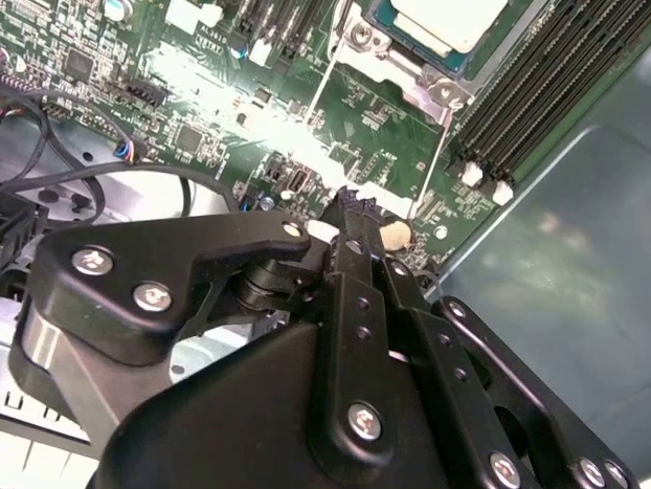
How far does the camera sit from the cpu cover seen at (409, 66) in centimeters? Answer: 19
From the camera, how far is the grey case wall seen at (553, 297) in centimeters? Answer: 17
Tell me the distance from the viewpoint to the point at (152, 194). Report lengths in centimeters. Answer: 25
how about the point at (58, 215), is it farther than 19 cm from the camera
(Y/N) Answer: Y
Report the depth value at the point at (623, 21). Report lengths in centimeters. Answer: 18
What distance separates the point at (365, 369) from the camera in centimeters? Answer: 7
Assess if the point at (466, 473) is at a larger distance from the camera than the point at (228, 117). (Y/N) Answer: N
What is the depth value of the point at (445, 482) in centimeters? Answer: 7
